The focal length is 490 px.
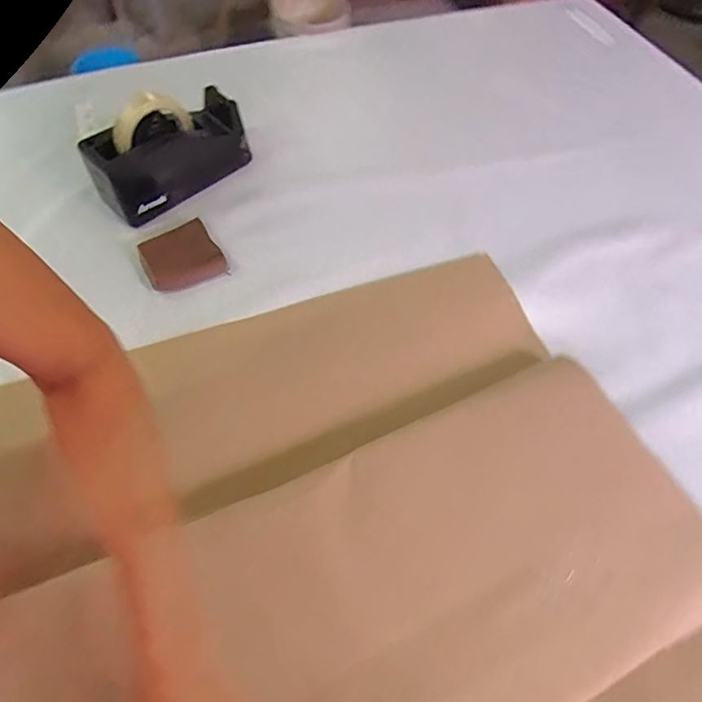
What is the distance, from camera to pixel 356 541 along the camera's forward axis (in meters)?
0.443

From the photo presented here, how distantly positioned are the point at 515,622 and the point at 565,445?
0.171 meters

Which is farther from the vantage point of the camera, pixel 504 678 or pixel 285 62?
pixel 285 62

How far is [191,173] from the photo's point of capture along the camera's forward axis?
0.676 meters

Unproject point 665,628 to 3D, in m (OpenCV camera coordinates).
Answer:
(0.273, 0.241, 0.429)

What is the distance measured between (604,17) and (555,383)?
3.236ft

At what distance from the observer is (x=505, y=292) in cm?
62.5

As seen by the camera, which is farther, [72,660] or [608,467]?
[608,467]

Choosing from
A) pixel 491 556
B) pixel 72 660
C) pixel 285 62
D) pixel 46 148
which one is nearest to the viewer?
pixel 72 660

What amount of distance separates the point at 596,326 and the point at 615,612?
43.6cm

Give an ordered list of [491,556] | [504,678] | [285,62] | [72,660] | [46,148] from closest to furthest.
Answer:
[72,660]
[504,678]
[491,556]
[46,148]
[285,62]

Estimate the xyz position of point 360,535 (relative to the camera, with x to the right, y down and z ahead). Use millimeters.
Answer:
(8, 167, 447)

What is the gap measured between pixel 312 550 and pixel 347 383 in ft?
0.672

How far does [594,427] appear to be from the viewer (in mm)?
499

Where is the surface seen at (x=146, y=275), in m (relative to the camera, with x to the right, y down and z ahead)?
(-0.248, -0.091, 0.601)

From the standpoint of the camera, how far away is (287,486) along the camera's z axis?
0.460 meters

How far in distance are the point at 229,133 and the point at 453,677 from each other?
682mm

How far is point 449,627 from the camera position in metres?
0.426

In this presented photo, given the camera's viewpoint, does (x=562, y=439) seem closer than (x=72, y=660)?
No

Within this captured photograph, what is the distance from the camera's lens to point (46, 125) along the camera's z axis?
0.742 metres

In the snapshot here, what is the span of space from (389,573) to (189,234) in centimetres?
45.8

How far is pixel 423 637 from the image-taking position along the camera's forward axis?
0.416m

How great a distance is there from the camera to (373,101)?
34.09 inches
